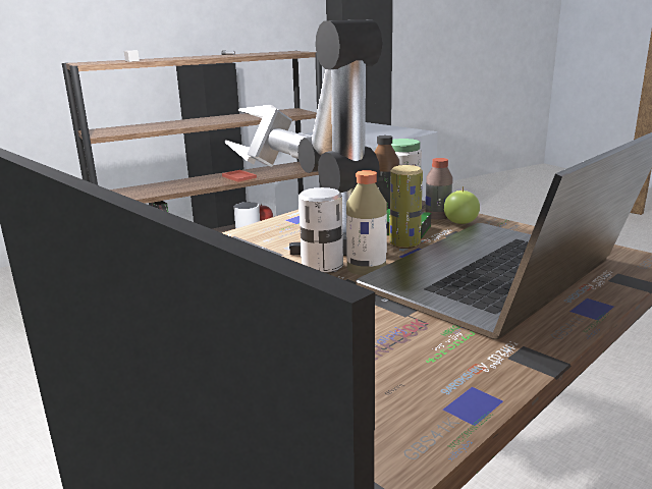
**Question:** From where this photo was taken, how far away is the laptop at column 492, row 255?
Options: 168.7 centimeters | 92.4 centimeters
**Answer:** 92.4 centimeters

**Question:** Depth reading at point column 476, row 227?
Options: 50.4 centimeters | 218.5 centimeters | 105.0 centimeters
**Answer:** 105.0 centimeters

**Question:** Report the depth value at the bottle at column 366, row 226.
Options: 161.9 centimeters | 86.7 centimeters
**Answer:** 86.7 centimeters

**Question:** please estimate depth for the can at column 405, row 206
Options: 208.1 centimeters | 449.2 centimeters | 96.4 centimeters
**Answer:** 96.4 centimeters

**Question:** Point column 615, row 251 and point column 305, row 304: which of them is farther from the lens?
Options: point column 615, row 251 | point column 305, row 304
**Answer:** point column 615, row 251

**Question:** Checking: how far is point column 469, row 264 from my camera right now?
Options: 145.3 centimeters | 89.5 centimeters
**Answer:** 89.5 centimeters

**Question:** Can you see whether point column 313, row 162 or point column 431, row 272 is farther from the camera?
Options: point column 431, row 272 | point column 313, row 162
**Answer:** point column 313, row 162

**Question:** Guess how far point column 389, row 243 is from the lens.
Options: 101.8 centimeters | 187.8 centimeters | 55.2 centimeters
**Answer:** 101.8 centimeters

